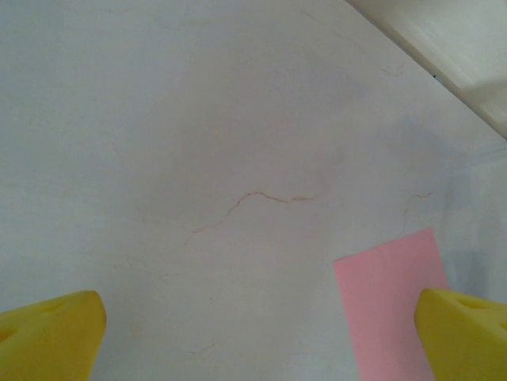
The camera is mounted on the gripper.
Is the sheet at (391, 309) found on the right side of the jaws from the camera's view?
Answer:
yes
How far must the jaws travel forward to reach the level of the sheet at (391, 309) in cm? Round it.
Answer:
approximately 15 centimeters
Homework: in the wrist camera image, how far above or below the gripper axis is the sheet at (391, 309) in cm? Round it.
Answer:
down 17 centimeters
